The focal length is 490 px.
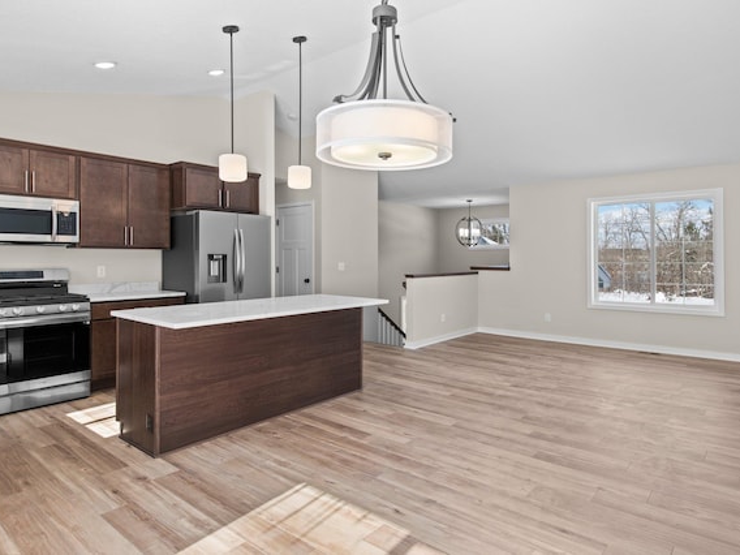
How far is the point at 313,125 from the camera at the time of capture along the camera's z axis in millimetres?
6490

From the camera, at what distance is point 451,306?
7.10 m

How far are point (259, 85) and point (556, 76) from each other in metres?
3.06

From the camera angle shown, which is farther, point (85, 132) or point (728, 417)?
point (85, 132)

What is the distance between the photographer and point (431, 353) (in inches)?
237

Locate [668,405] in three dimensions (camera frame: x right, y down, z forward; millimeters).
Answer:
(2432, 1043, 3904)

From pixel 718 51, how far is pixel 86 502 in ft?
17.5

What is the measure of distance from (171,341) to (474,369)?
3.29 m

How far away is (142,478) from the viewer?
2.65 metres

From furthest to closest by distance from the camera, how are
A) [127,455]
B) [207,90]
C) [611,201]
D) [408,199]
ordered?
1. [408,199]
2. [611,201]
3. [207,90]
4. [127,455]

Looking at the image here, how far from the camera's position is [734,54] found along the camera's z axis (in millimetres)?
3901

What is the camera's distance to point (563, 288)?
22.3 ft

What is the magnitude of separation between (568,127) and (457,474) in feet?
14.0

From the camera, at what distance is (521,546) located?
2.01 m

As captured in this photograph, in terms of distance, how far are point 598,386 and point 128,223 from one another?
4712 millimetres

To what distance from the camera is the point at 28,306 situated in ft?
12.6

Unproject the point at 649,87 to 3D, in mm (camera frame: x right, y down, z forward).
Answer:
(2607, -1768, 4483)

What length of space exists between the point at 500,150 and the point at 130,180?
4.28m

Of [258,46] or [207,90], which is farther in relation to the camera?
[207,90]

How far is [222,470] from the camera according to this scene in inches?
108

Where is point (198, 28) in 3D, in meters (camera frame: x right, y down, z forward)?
(-1.23, -1.79, 3.55)

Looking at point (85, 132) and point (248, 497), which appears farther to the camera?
point (85, 132)

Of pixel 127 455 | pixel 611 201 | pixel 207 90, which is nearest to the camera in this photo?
pixel 127 455
